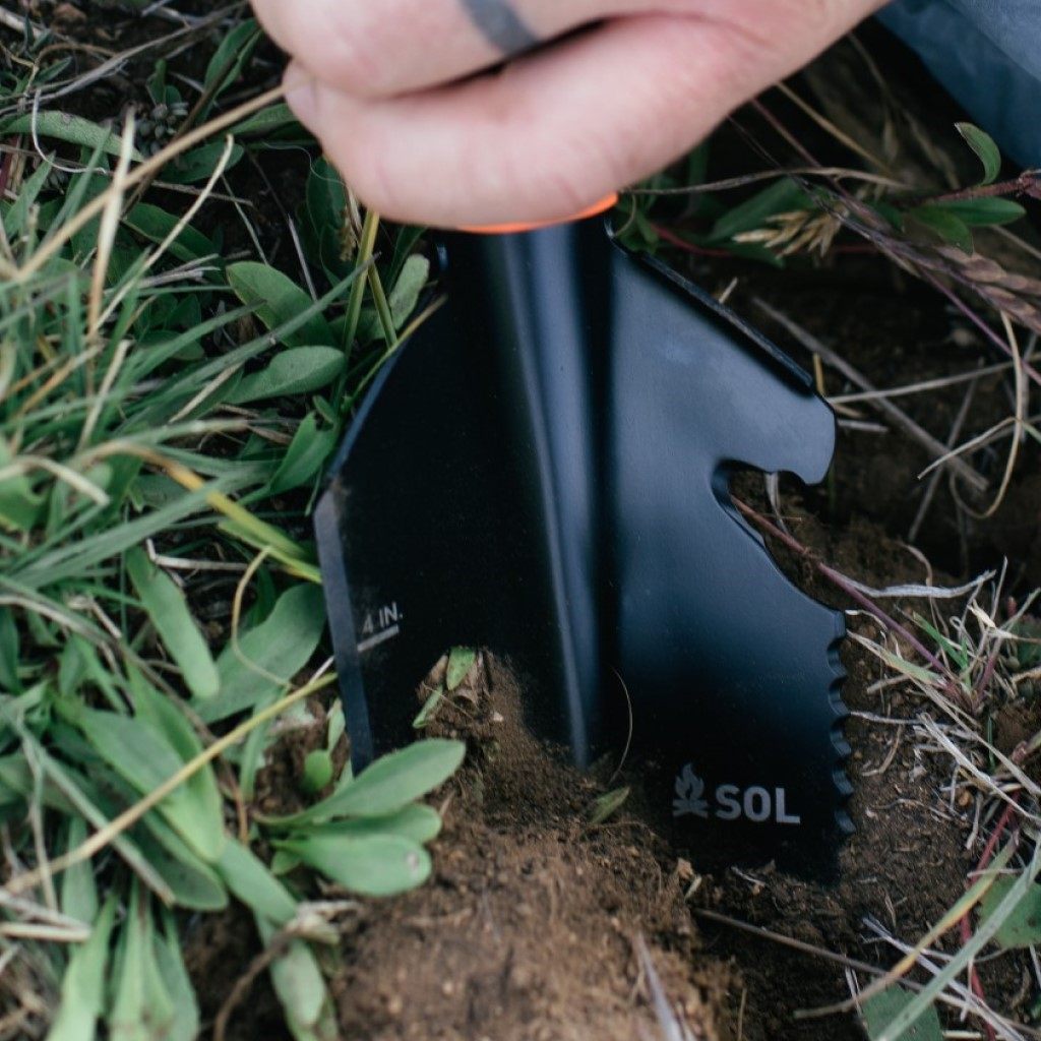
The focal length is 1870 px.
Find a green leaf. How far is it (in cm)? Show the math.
Location: (388, 782)
Endpoints: (280, 823), (466, 748)
Span in pixels = √((466 − 280)² + (823 − 748)²) = 201 px
Real span ≈ 2.9 cm
Depth = focal length × real span ÷ span in pixels = 1870 × 2.9 ÷ 201 = 27.0 cm
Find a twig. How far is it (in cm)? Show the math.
Location: (876, 403)
Endpoints: (755, 299), (985, 488)
Span in pixels = √((985 − 755)² + (488 − 299)²) = 298 px
Real span ≈ 5.9 cm
Depth = focal length × real span ÷ span in pixels = 1870 × 5.9 ÷ 298 = 37.0 cm
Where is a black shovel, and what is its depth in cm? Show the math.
Location: (598, 535)
Endpoints: (441, 249), (816, 873)
Span in pixels = √((816 − 441)² + (873 − 249)²) = 728 px
Real span ≈ 11.9 cm
Depth = focal length × real span ÷ span in pixels = 1870 × 11.9 ÷ 728 = 30.6 cm
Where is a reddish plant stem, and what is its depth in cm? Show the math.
Location: (852, 595)
Endpoints: (735, 499), (964, 696)
Span in pixels = √((964 − 735)² + (696 − 499)²) = 302 px
Real span ≈ 5.2 cm
Depth = focal length × real span ÷ span in pixels = 1870 × 5.2 ÷ 302 = 32.2 cm
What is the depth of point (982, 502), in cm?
36.6
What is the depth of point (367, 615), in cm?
28.1
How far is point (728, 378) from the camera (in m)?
0.304
